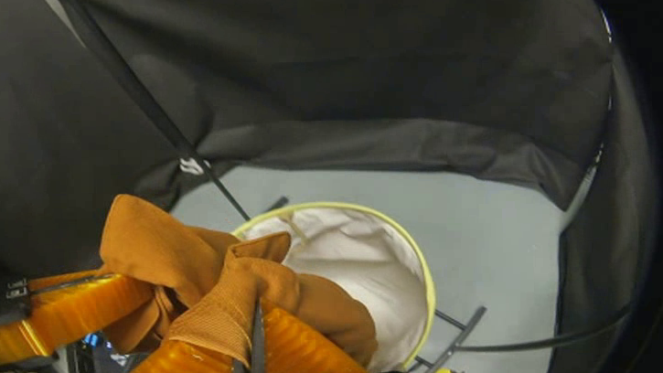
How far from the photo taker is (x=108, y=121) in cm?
96.8

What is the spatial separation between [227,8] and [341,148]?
0.78m

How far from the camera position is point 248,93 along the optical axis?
1.04 m

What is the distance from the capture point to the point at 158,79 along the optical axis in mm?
962

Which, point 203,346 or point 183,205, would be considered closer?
point 203,346

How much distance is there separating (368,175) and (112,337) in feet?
3.91

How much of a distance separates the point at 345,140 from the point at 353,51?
0.48m

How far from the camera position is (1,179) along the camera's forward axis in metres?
0.53

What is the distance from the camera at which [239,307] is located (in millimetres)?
107

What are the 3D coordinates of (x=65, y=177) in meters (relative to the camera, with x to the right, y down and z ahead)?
(-1.042, -0.053, 0.814)

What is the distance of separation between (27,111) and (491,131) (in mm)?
1755

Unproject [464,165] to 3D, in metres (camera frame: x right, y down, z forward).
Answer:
(0.560, -0.101, 1.124)

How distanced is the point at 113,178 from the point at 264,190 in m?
0.72

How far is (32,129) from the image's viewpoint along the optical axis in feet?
2.05

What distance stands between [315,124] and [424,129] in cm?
45.6

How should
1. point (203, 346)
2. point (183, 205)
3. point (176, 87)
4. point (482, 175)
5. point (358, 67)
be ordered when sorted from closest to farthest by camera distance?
point (203, 346)
point (358, 67)
point (176, 87)
point (482, 175)
point (183, 205)

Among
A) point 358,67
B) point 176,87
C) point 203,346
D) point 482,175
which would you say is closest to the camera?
point 203,346

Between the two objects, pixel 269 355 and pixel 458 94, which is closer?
pixel 269 355

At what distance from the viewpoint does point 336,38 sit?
778 millimetres

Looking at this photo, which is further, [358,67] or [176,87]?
[176,87]

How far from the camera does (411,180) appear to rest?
47.58 inches

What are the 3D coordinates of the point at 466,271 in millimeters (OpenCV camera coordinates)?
(488, 312, 893)

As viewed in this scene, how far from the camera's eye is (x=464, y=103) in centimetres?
92.6
